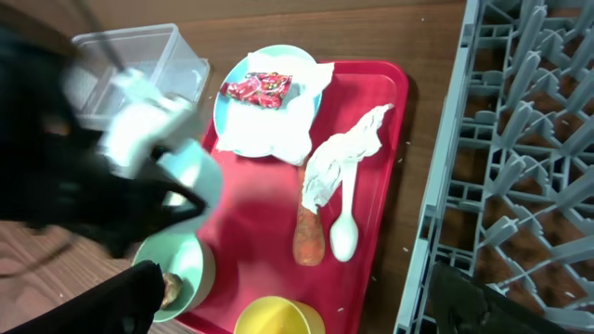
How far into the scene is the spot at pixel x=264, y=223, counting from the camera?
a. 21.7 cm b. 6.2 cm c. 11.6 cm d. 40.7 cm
d. 40.7 cm
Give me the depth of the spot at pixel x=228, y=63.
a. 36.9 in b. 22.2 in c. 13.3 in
b. 22.2 in
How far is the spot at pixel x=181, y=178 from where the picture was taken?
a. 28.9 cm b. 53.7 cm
a. 28.9 cm
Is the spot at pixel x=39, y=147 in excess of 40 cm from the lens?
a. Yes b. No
b. No
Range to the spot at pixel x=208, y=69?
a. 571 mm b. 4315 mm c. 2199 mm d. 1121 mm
a. 571 mm
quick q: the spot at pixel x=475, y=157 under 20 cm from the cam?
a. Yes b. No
b. No
